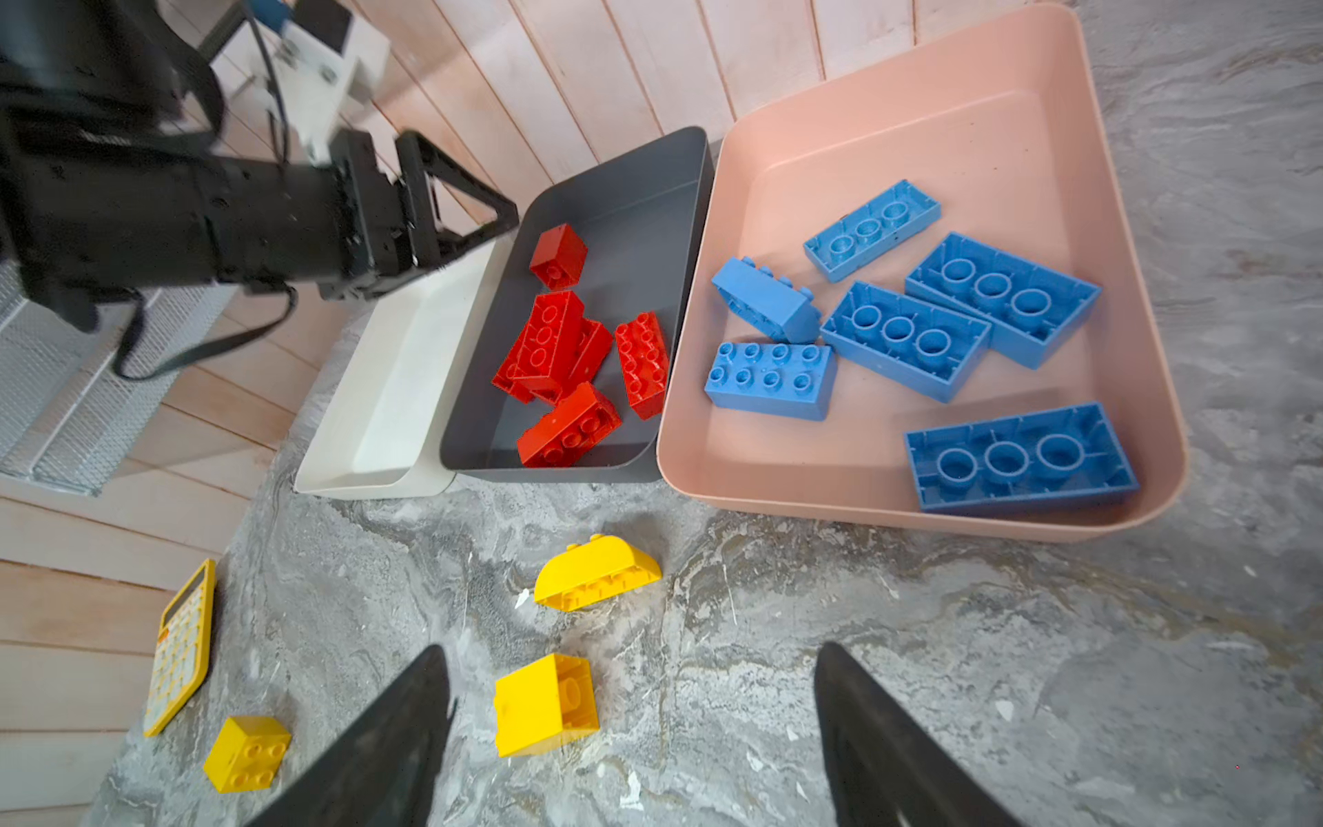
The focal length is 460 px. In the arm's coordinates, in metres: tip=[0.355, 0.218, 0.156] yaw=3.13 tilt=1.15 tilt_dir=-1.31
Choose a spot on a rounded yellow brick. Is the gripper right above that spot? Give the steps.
Rounded yellow brick: pixel (597, 574)
Where the gripper would land: (796, 706)
Error right in the image: about -0.080 m
Error up in the image: about 0.056 m
Image right, in the arm's axes = (cos(yaw), sin(yaw)) = (cos(3.13), sin(3.13)) = (-1.000, 0.012)
Image up, in the arm's axes = (-sin(yaw), cos(yaw)) = (-0.012, -1.000)
Move = error right * image right + error up * image up = -0.080 * (-1.000, 0.012) + 0.056 * (-0.012, -1.000) = (0.079, -0.057) m
Goal = tip + move = (0.355, 0.218) + (0.079, -0.057) = (0.434, 0.161) m
Distance to move = sqrt(0.079^2 + (-0.057)^2) = 0.097 m
Lined up (within 0.02 m)? 0.097 >= 0.02, so no
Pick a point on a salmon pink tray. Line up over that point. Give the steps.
Salmon pink tray: pixel (1073, 142)
Where the gripper would land: (796, 706)
Error right in the image: about 0.183 m
Error up in the image: about 0.207 m
Image right, in the arm's axes = (cos(yaw), sin(yaw)) = (cos(3.13), sin(3.13)) = (-1.000, 0.012)
Image up, in the arm's axes = (-sin(yaw), cos(yaw)) = (-0.012, -1.000)
Move = error right * image right + error up * image up = 0.183 * (-1.000, 0.012) + 0.207 * (-0.012, -1.000) = (-0.185, -0.205) m
Goal = tip + move = (0.355, 0.218) + (-0.185, -0.205) = (0.170, 0.013) m
Distance to move = sqrt((-0.185)^2 + (-0.205)^2) = 0.276 m
Already lined up (within 0.02 m)? 0.276 >= 0.02, so no
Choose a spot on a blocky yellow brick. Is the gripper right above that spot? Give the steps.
Blocky yellow brick: pixel (547, 705)
Where the gripper would land: (796, 706)
Error right in the image: about -0.107 m
Error up in the image: about 0.004 m
Image right, in the arm's axes = (cos(yaw), sin(yaw)) = (cos(3.13), sin(3.13)) = (-1.000, 0.012)
Image up, in the arm's axes = (-sin(yaw), cos(yaw)) = (-0.012, -1.000)
Move = error right * image right + error up * image up = -0.107 * (-1.000, 0.012) + 0.004 * (-0.012, -1.000) = (0.107, -0.005) m
Goal = tip + move = (0.355, 0.218) + (0.107, -0.005) = (0.462, 0.213) m
Distance to move = sqrt(0.107^2 + (-0.005)^2) = 0.107 m
Lined up (within 0.02 m)? 0.107 >= 0.02, so no
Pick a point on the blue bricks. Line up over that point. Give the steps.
Blue bricks: pixel (895, 335)
Where the gripper would land: (796, 706)
Error right in the image: about 0.084 m
Error up in the image: about 0.142 m
Image right, in the arm's axes = (cos(yaw), sin(yaw)) = (cos(3.13), sin(3.13)) = (-1.000, 0.012)
Image up, in the arm's axes = (-sin(yaw), cos(yaw)) = (-0.012, -1.000)
Move = error right * image right + error up * image up = 0.084 * (-1.000, 0.012) + 0.142 * (-0.012, -1.000) = (-0.086, -0.141) m
Goal = tip + move = (0.355, 0.218) + (-0.086, -0.141) = (0.269, 0.077) m
Distance to move = sqrt((-0.086)^2 + (-0.141)^2) = 0.165 m
Already lined up (within 0.02 m)? 0.165 >= 0.02, so no
